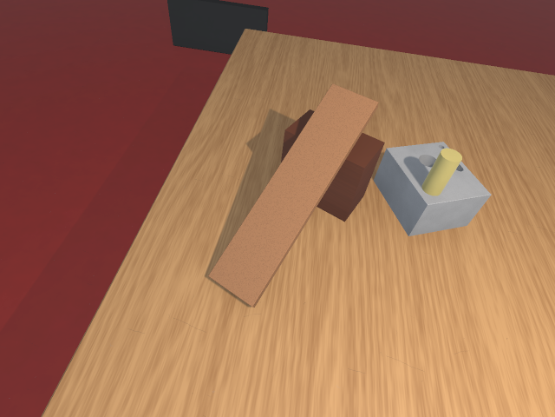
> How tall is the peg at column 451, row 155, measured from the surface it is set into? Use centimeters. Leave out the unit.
4.9
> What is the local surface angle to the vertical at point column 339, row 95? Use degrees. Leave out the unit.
60
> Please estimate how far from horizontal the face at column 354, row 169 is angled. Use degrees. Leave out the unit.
90
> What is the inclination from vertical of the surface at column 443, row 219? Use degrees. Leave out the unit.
0
